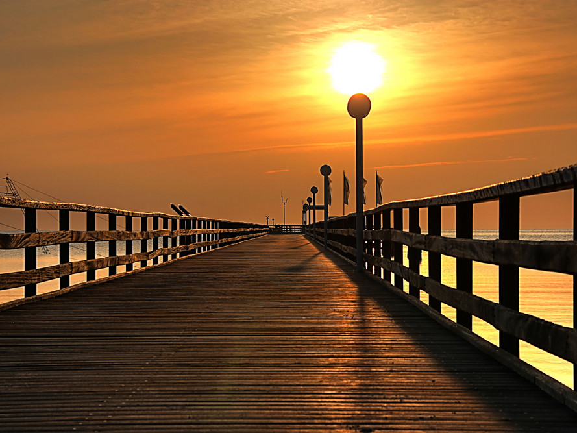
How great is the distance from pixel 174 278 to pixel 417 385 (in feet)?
24.9

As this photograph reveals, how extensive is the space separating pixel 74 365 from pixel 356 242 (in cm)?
857

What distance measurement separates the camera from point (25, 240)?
275 inches

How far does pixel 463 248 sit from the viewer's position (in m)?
5.06

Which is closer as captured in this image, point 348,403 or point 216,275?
point 348,403

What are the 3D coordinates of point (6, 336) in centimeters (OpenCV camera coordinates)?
(-223, 95, 536)

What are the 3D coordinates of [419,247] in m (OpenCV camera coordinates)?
(1.32, 0.31, 6.78)

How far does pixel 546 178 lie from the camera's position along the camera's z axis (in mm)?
3479

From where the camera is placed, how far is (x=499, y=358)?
4.36 meters

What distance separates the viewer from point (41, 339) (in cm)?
526

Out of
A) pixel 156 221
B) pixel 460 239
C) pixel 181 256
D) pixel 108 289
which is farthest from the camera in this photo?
pixel 181 256

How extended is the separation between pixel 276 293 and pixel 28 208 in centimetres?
311

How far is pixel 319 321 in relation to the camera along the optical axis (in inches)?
243

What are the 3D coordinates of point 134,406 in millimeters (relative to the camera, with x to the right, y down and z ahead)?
(-784, 962, 3430)

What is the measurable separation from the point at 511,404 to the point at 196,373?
5.96ft

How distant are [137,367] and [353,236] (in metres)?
10.0

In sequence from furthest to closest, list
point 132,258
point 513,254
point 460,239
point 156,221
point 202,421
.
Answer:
point 156,221, point 132,258, point 460,239, point 513,254, point 202,421

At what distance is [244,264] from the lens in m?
14.6

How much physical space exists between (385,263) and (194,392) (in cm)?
574

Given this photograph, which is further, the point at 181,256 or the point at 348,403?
the point at 181,256

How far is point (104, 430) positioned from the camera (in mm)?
3061

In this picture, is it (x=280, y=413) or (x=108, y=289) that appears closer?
(x=280, y=413)

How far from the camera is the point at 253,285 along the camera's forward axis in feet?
31.6
